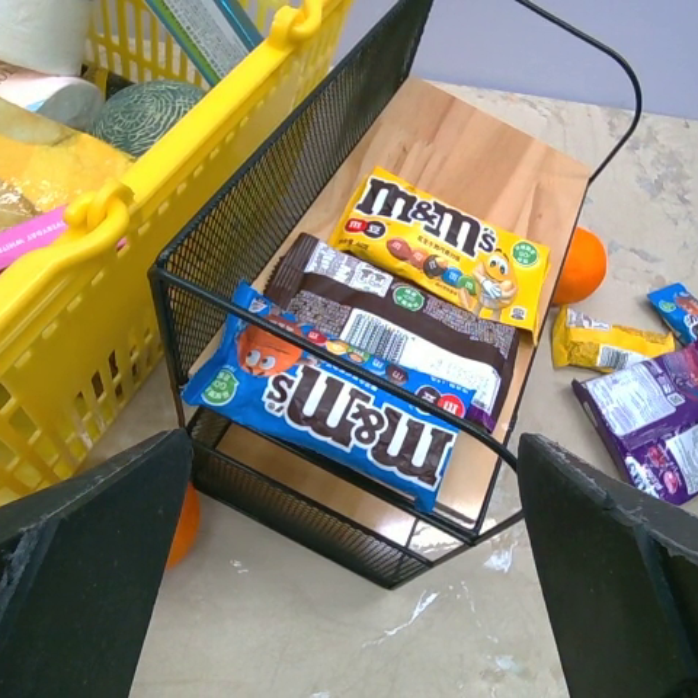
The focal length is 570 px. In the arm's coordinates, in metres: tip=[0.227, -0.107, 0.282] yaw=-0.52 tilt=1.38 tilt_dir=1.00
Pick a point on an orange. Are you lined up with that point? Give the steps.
Orange: at (585, 262)
Spot straight below the gripper: (267, 593)
Error right in the image ~ 0.251 m
Error up in the image ~ 0.276 m
Image right, in the arm's axes = (cos(yaw), sin(yaw)) = (cos(-0.52), sin(-0.52)) = (0.868, -0.497)
Image up, in the arm's axes = (-sin(yaw), cos(yaw)) = (0.497, 0.868)
Move = error right * image right + error up * image up = 0.251 * (0.868, -0.497) + 0.276 * (0.497, 0.868) = (0.355, 0.115) m
Target = tip + move = (0.227, -0.107) + (0.355, 0.115) = (0.582, 0.008) m
Length of the move = sqrt(0.355**2 + 0.115**2) = 0.373 m
Lined up (within 0.02 m)? 0.373 >= 0.02, so no
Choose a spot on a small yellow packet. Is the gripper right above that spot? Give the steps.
Small yellow packet: at (585, 342)
Spot straight below the gripper: (267, 593)
Error right in the image ~ 0.268 m
Error up in the image ~ 0.222 m
Image right, in the arm's axes = (cos(yaw), sin(yaw)) = (cos(-0.52), sin(-0.52)) = (0.868, -0.497)
Image up, in the arm's axes = (-sin(yaw), cos(yaw)) = (0.497, 0.868)
Move = error right * image right + error up * image up = 0.268 * (0.868, -0.497) + 0.222 * (0.497, 0.868) = (0.343, 0.059) m
Target = tip + move = (0.227, -0.107) + (0.343, 0.059) = (0.570, -0.048) m
Length of the move = sqrt(0.343**2 + 0.059**2) = 0.348 m
Lined up (within 0.02 m)? 0.348 >= 0.02, so no
